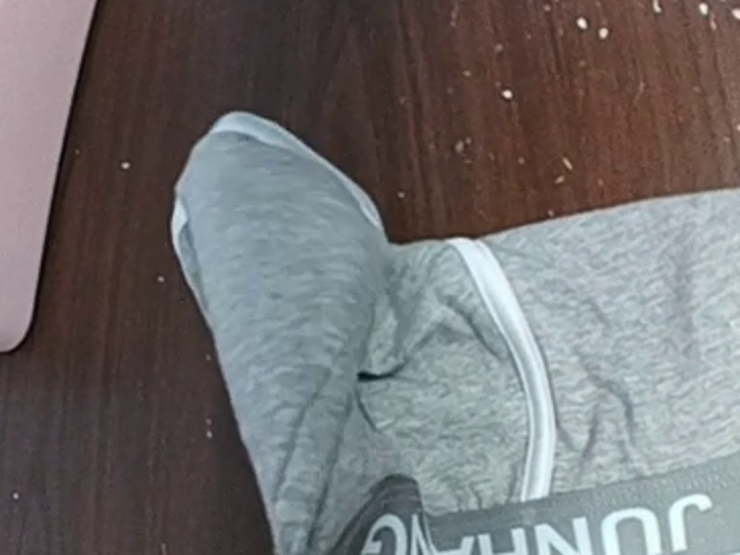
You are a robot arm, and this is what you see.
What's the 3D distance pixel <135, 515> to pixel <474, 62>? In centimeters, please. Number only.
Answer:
25.1
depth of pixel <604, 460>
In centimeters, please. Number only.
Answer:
20.1
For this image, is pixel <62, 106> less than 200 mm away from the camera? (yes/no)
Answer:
no
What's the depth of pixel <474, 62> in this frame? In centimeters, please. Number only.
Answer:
26.6
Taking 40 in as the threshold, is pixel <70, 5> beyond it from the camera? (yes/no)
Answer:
no
